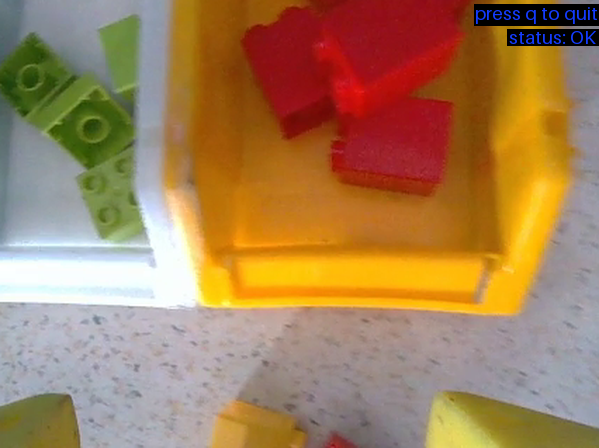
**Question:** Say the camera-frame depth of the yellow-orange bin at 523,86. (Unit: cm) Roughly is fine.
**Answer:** 17 cm

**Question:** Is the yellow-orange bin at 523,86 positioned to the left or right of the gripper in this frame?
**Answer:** right

